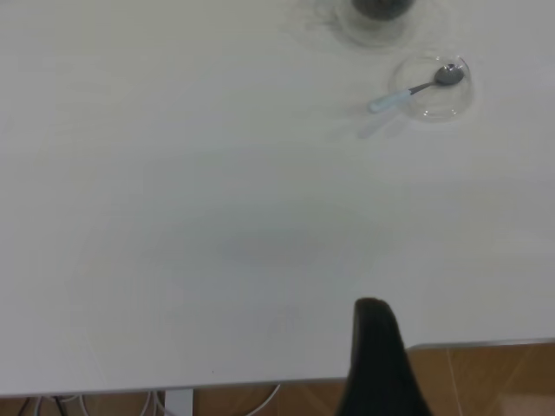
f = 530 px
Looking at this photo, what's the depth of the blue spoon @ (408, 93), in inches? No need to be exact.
22
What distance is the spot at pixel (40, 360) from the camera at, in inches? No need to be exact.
18
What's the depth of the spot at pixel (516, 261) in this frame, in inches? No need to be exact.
19
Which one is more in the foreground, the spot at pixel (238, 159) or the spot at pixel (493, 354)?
spot at pixel (238, 159)
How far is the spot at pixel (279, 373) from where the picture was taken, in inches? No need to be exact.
18
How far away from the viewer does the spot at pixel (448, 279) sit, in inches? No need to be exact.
19
